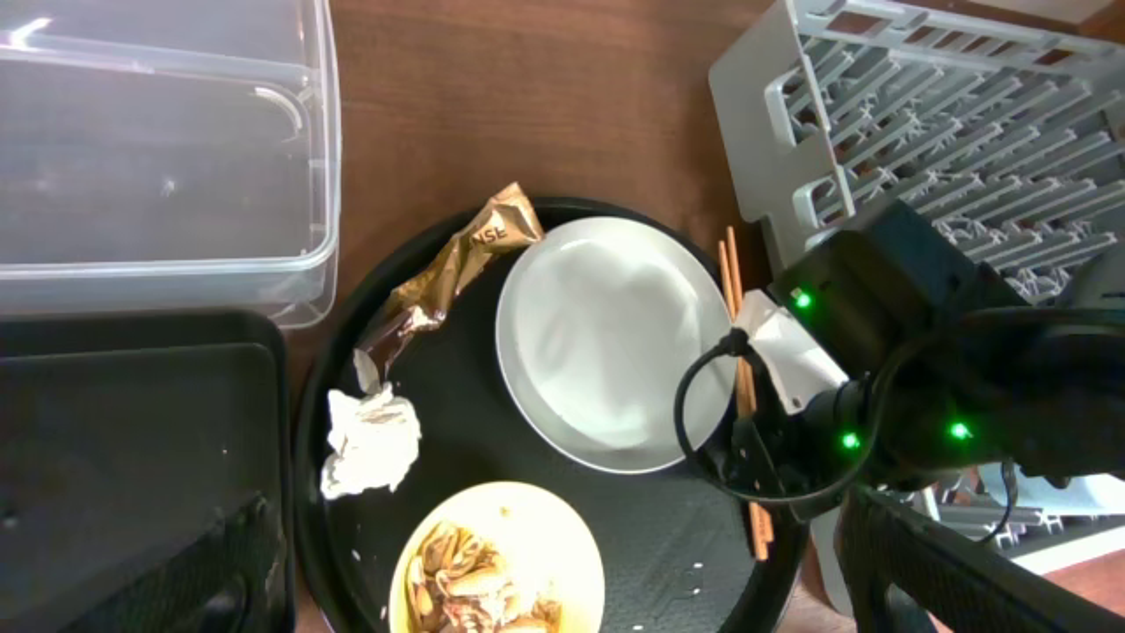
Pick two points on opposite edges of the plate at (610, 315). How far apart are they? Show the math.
Physical span ~ 18.3 cm
Edges: (563, 452), (647, 226)
Span in the image = sqrt((647 - 563)**2 + (452 - 226)**2) = 241 px
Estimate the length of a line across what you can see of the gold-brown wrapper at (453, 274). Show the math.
Physical span ~ 14.5 cm
Edges: (367, 353), (530, 205)
Span in the image = sqrt((530 - 367)**2 + (353 - 205)**2) = 220 px
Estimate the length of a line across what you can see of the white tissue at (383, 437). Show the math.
Physical span ~ 5.0 cm
Edges: (329, 444), (419, 433)
Span in the image = sqrt((419 - 329)**2 + (444 - 433)**2) = 91 px
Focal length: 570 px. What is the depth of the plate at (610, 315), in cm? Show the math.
Depth = focal length * physical span / span in the image = 570 * 18.3 / 241 = 43.3 cm
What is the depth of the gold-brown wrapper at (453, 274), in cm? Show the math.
Depth = focal length * physical span / span in the image = 570 * 14.5 / 220 = 37.6 cm
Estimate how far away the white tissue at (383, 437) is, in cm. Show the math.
Depth = focal length * physical span / span in the image = 570 * 5.0 / 91 = 31.3 cm
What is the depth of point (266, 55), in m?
0.389
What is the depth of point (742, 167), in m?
0.503
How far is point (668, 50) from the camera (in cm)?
53.7
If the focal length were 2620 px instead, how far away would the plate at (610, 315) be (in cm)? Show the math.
Depth = focal length * physical span / span in the image = 2620 * 18.3 / 241 = 198.9 cm
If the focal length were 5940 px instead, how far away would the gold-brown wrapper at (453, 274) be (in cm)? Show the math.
Depth = focal length * physical span / span in the image = 5940 * 14.5 / 220 = 391.5 cm
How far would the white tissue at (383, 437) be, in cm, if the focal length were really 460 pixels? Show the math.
Depth = focal length * physical span / span in the image = 460 * 5.0 / 91 = 25.3 cm
